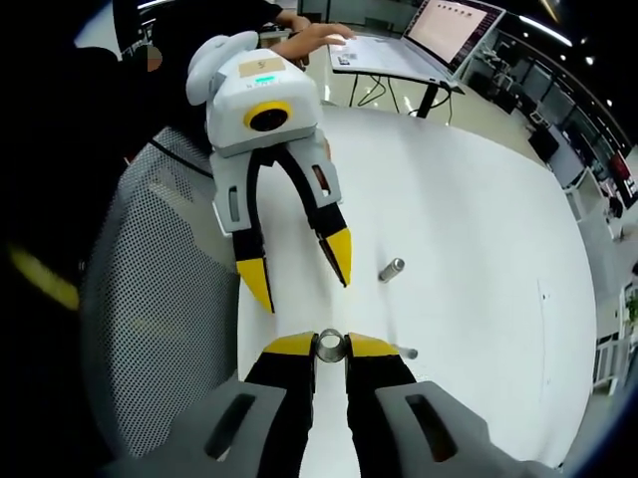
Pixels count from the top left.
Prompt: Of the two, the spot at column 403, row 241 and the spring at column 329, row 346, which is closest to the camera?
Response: the spring at column 329, row 346

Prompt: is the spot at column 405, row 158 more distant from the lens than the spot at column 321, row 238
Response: yes

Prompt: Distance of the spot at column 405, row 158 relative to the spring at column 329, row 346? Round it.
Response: 37 centimeters

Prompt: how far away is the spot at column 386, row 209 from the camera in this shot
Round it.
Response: 31 centimeters

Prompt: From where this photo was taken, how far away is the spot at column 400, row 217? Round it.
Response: 31 centimeters

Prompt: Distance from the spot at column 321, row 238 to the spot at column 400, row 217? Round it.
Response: 19 centimeters

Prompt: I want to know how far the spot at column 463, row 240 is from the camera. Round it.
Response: 30 centimeters

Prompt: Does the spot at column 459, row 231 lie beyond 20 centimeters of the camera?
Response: yes

